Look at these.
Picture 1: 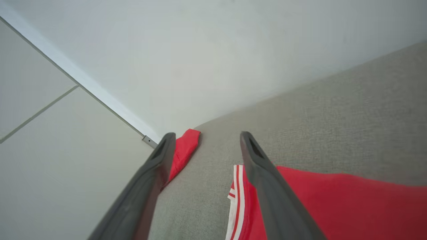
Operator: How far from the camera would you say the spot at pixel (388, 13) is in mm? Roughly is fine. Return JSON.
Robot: {"result_mm": 329}
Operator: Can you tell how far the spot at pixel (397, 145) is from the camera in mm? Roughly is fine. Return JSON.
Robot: {"result_mm": 157}
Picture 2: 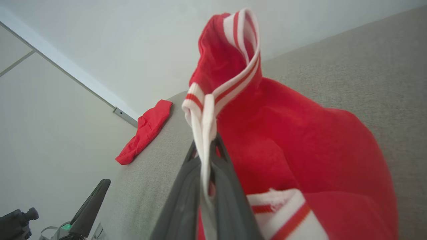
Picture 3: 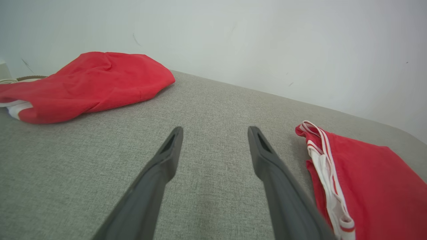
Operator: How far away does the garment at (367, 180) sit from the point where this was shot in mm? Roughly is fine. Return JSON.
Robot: {"result_mm": 188}
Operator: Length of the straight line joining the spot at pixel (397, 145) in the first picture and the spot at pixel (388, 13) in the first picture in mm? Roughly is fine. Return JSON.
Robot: {"result_mm": 366}
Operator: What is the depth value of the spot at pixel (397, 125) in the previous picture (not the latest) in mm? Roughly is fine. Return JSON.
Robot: {"result_mm": 158}
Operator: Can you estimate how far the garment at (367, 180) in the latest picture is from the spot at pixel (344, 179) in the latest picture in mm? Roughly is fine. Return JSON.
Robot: {"result_mm": 33}
